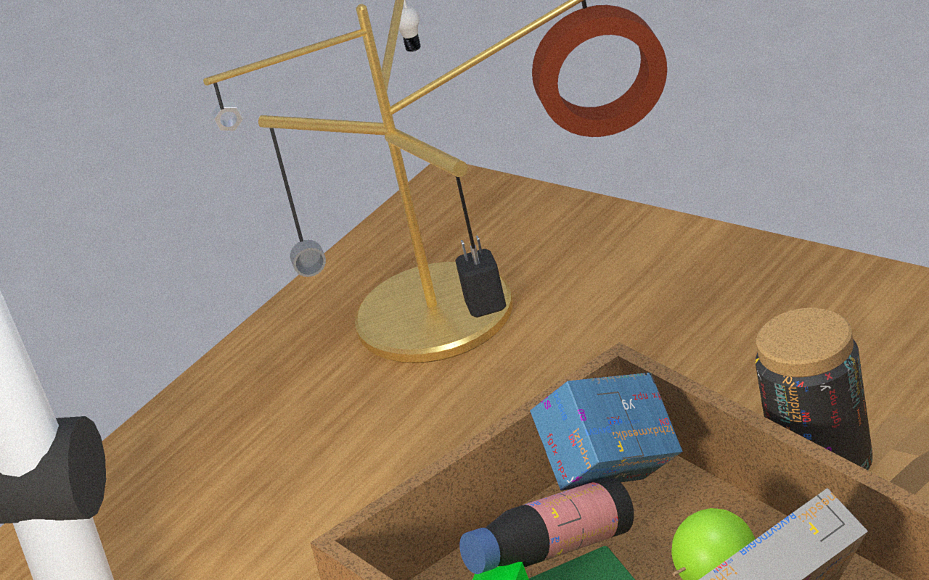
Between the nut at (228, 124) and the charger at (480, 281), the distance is 0.25 m.
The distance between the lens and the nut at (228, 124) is 2.02 m.
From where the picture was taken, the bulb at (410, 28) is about 2.29 m away.
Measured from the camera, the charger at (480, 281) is 2.12 m away.
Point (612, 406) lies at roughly 1.93 m from the camera.
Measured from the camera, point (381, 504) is 1.94 m away.
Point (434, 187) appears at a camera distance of 2.44 m.
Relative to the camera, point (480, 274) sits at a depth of 2.12 m.
